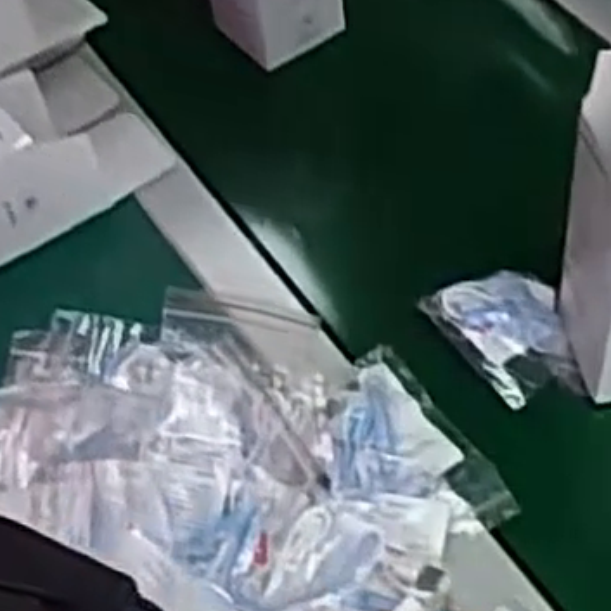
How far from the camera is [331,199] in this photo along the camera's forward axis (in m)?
0.96

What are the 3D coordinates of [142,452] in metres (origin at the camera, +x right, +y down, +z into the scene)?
(-0.083, 0.075, 0.635)

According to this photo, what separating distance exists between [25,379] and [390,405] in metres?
0.21

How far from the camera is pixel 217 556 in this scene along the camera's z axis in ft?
2.09

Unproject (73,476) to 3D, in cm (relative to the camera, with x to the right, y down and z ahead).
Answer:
(-12.0, 8.8, 64.8)

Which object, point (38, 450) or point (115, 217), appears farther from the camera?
point (115, 217)

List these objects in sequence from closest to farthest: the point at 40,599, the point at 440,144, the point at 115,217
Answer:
the point at 40,599, the point at 115,217, the point at 440,144

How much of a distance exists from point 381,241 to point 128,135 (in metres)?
0.23

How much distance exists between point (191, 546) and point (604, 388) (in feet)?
0.79

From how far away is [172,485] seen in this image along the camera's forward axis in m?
0.64

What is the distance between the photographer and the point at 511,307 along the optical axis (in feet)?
2.31

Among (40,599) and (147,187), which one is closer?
(40,599)

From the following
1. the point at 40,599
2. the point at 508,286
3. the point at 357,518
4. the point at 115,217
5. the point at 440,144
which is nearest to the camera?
the point at 40,599

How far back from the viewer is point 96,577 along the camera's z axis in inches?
16.41

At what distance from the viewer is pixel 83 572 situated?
417mm

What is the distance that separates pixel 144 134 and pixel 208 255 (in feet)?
0.35

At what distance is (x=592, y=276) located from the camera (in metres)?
0.69

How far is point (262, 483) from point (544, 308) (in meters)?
0.20

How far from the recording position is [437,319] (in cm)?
70.5

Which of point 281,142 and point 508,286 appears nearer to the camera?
point 508,286

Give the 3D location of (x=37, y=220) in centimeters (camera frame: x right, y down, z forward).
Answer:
(-16.8, -5.4, 77.8)

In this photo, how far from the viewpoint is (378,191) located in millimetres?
950

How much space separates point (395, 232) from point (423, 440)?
0.31m
